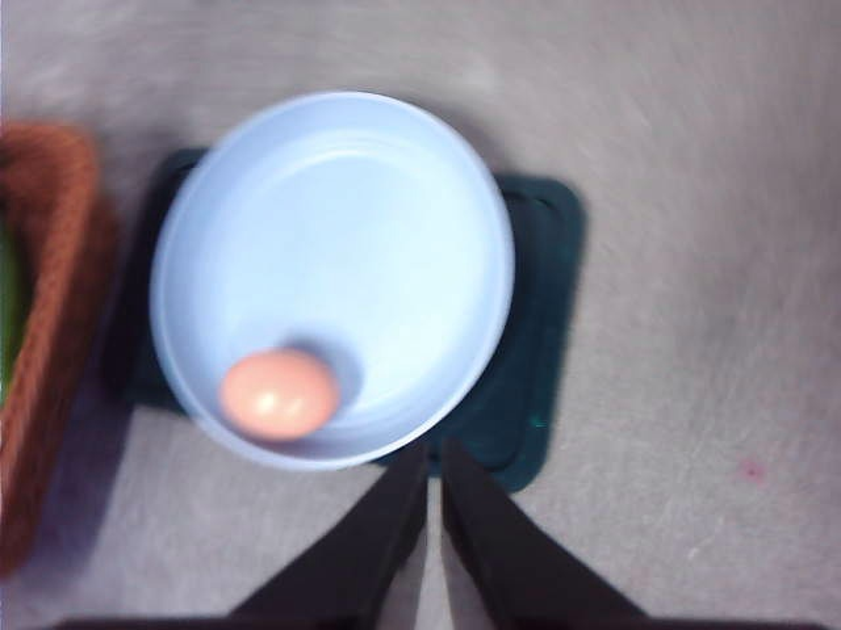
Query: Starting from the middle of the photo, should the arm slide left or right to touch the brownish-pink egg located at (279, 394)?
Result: Left.
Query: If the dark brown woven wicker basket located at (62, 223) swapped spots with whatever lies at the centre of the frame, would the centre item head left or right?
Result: Left.
